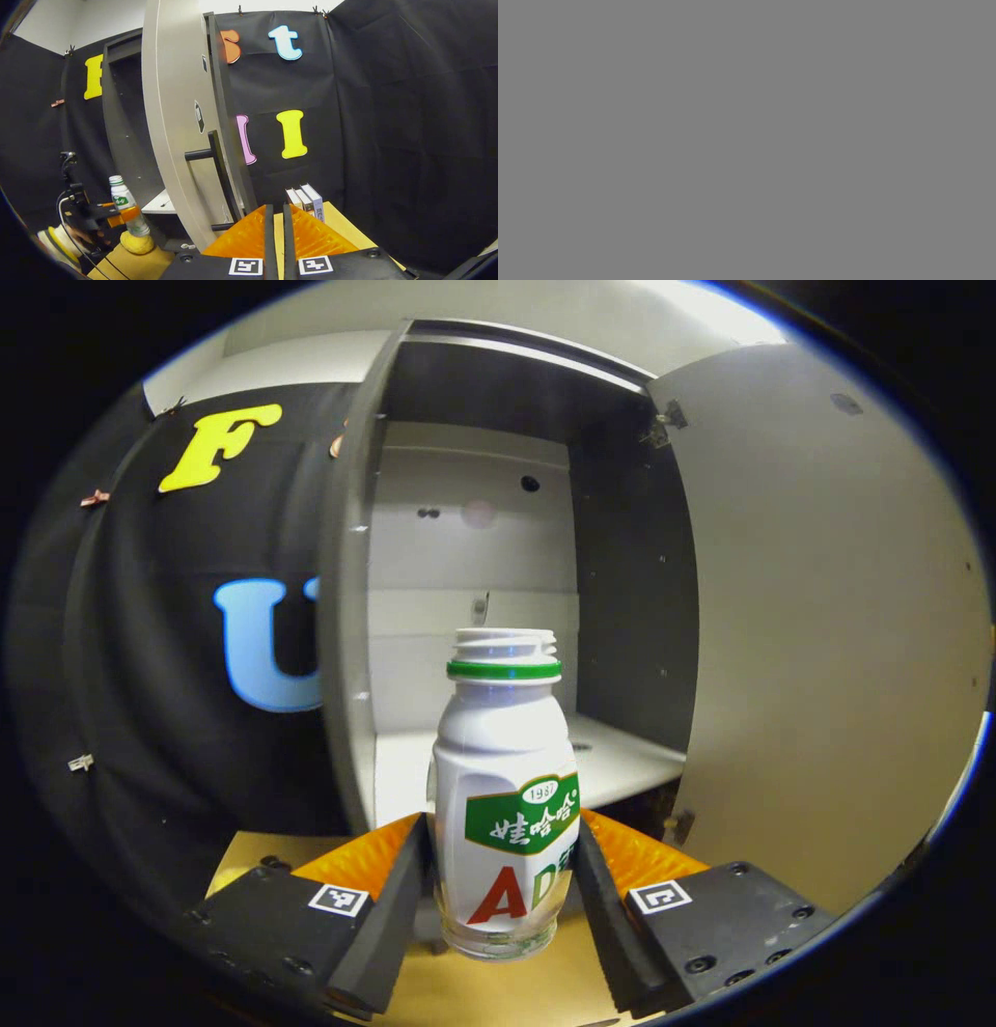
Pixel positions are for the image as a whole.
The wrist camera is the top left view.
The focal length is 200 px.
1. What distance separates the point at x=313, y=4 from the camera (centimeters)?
96.4 centimeters
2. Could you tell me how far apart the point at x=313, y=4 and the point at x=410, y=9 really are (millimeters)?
805 millimeters
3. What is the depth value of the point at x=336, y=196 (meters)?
0.989 meters
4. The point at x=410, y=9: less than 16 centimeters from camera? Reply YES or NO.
NO
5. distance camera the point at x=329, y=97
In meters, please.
0.928 meters
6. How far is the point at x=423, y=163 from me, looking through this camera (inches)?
19.7 inches
